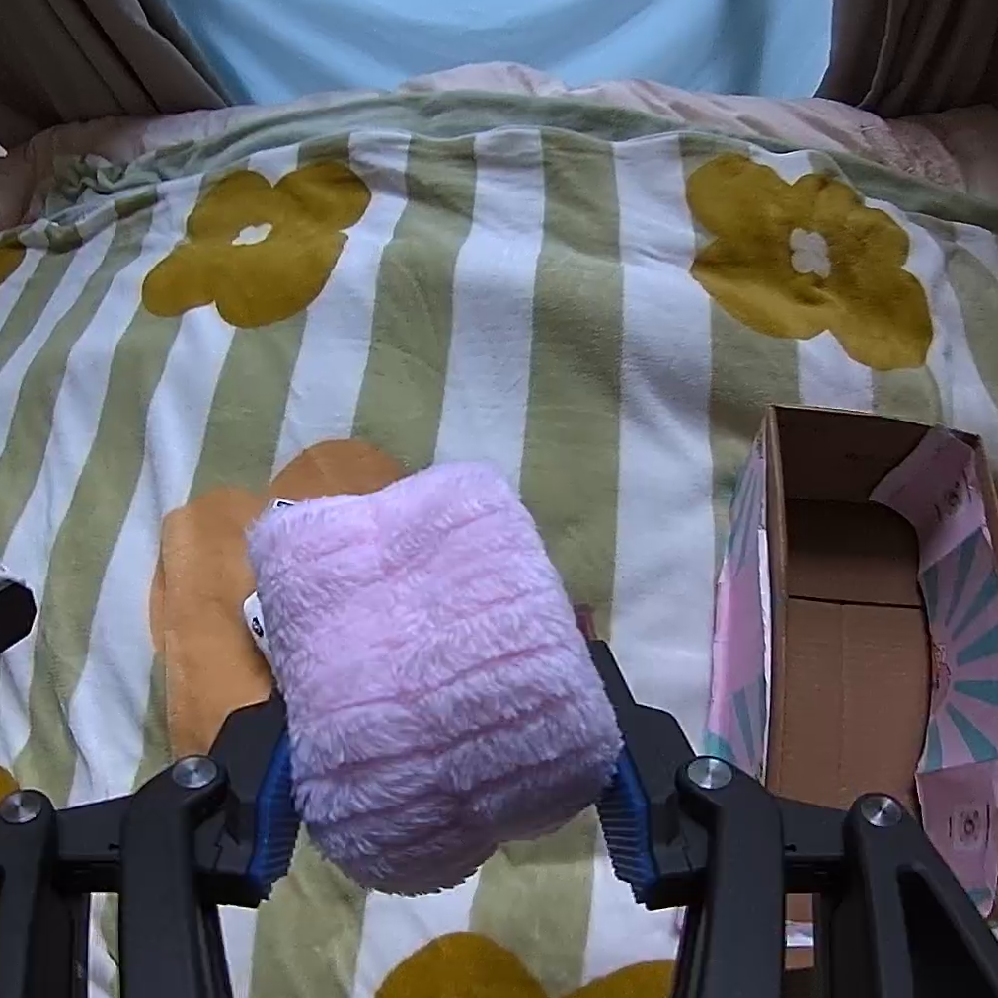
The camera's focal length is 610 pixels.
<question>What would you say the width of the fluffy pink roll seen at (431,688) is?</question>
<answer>~1.8 inches</answer>
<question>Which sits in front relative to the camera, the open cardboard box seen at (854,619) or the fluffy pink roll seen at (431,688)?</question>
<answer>the fluffy pink roll</answer>
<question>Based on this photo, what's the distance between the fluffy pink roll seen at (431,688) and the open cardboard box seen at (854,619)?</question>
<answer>~14.8 inches</answer>
